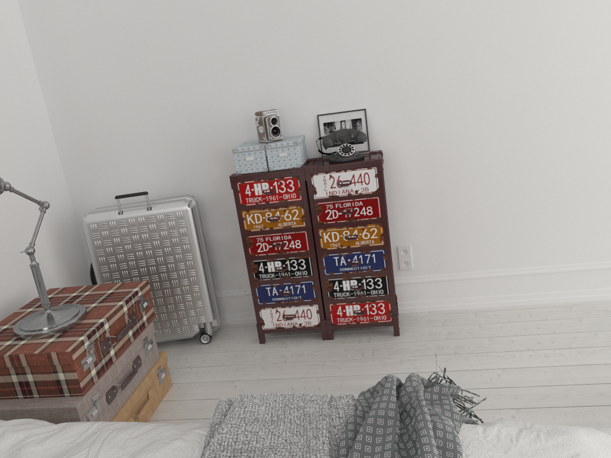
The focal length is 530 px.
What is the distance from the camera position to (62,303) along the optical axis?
91.2 inches

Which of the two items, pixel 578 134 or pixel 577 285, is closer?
pixel 578 134

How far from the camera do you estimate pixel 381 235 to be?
103 inches

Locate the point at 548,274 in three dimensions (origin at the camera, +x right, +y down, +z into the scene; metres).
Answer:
(1.30, 0.24, 2.83)

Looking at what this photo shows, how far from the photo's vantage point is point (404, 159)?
9.08ft

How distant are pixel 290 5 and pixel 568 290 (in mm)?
2082

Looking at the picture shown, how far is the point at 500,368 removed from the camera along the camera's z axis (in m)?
2.35

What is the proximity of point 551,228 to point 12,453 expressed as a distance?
8.35 feet

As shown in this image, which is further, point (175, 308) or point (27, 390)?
point (175, 308)

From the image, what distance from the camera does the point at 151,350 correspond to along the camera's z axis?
7.94 ft

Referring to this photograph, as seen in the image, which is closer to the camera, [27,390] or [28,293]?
[27,390]

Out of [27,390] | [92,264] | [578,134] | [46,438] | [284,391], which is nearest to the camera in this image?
[46,438]

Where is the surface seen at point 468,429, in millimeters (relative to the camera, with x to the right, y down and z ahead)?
(370, 454, 1200)

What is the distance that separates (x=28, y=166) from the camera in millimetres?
2771

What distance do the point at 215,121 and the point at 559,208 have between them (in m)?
1.86

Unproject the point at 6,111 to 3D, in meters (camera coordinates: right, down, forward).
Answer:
(-1.50, -0.59, 2.65)

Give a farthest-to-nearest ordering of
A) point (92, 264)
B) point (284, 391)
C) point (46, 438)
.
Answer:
point (92, 264), point (284, 391), point (46, 438)

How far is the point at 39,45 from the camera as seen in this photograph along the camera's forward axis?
2861mm

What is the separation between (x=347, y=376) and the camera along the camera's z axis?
8.08 feet

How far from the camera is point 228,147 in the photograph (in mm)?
2881

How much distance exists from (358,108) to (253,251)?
3.00 feet

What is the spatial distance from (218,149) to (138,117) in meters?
0.48

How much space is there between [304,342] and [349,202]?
807 millimetres
